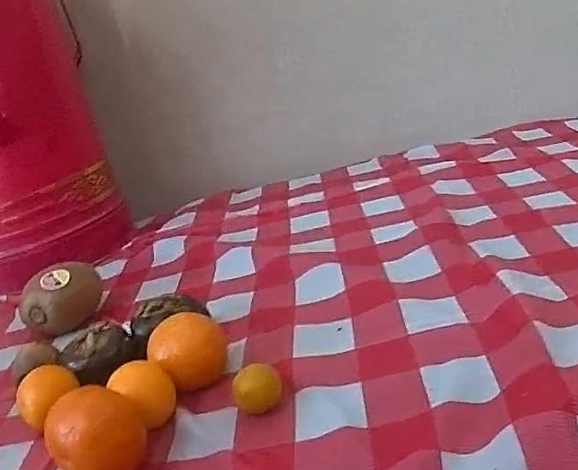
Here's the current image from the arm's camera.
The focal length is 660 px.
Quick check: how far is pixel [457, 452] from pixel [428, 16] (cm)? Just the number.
49.8

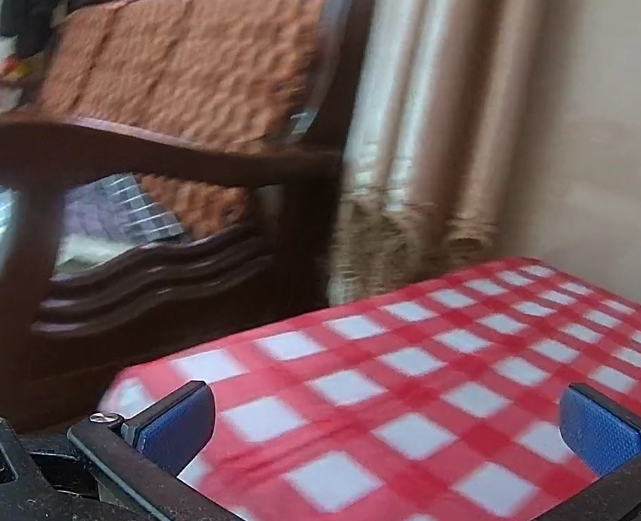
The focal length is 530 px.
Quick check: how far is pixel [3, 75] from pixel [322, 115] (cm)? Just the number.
175.8

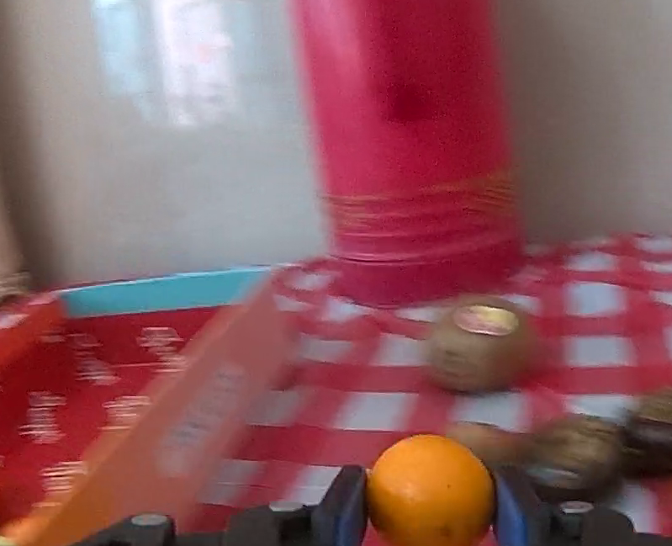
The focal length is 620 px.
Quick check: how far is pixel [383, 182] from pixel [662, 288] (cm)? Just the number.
19.3

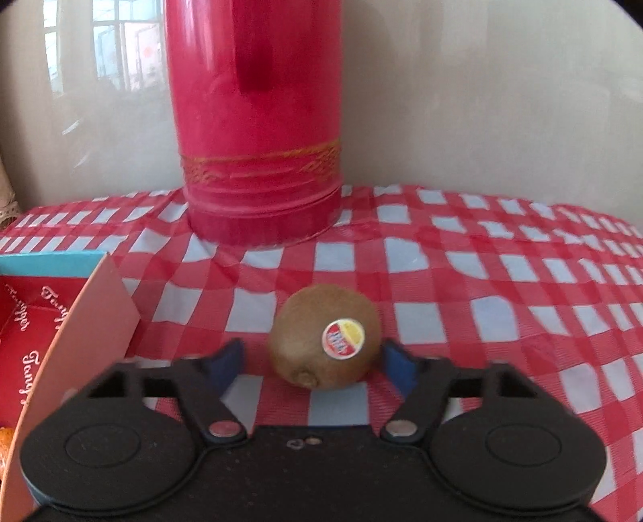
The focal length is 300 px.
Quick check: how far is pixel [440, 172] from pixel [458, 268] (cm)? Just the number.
17.5

